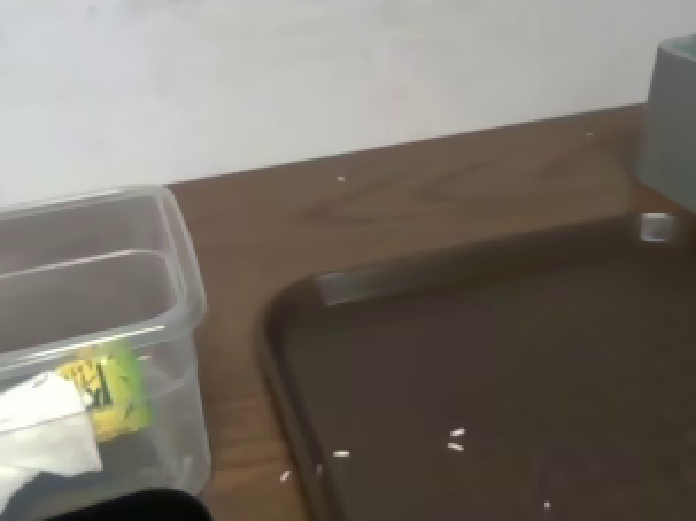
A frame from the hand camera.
The distance from the camera to the white wall at <302, 3> comes out to 578 mm.
Relative to the camera, the spot at pixel <391, 258> sits at a depth of 486 mm.
The spot at pixel <687, 304> has a depth from the camera of 420 mm.
The distance from the white wall at <302, 3> to the spot at pixel <517, 19> is 190 mm.
Out of the spot at pixel <331, 189> and the spot at pixel <476, 283>, the one further from the camera is the spot at pixel <331, 189>.
The spot at pixel <331, 189> and the spot at pixel <687, 304> are 275 mm apart.
Going straight from the spot at pixel <474, 173> to the spot at pixel <660, 187> covers 139 mm.
The spot at pixel <517, 19> sits 639 mm from the camera.
